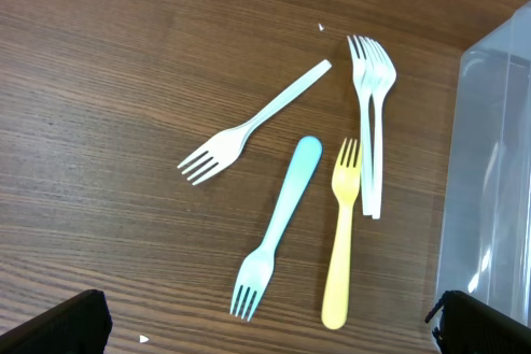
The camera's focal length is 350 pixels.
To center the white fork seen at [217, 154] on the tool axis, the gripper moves 0.048 m to the left and 0.032 m down.
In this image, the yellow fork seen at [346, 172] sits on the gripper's right.
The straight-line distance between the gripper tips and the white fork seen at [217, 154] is 0.204 m.
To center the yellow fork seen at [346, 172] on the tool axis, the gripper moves 0.061 m to the right and 0.054 m down.
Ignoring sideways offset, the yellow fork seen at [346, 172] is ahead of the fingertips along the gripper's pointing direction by 0.208 m.
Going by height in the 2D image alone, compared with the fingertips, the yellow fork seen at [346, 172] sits higher.
